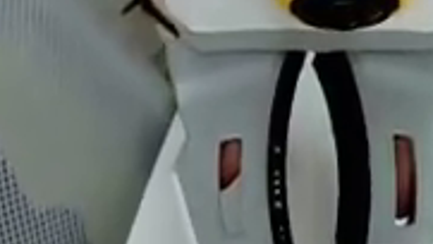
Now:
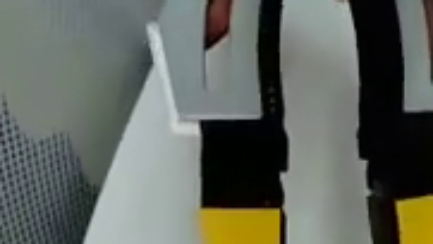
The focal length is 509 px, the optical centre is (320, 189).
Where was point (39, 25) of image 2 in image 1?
[52, 113]
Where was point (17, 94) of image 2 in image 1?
[35, 177]
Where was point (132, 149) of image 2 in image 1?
[141, 227]
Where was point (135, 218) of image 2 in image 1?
out of view
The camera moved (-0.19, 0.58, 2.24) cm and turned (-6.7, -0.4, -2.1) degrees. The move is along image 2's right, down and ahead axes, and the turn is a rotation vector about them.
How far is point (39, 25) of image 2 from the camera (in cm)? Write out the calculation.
In image 1: (52, 113)
Lens distortion: too large to triangulate
Depth ≈ 18.7 cm
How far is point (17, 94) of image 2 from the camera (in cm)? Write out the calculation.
In image 1: (35, 177)
Lens distortion: too large to triangulate
Depth ≈ 18.6 cm
